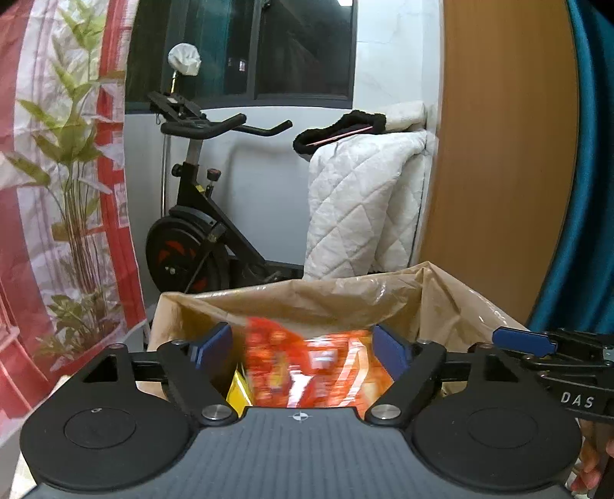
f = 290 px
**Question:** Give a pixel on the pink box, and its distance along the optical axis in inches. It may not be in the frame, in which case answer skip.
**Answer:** skip

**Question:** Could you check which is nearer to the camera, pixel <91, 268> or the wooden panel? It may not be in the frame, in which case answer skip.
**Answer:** The wooden panel.

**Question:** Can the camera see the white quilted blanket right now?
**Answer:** Yes.

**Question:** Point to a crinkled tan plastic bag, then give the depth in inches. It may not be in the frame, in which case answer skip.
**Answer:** <307, 298>, 12 inches

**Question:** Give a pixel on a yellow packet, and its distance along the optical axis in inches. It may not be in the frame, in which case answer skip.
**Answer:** <239, 390>, 10 inches

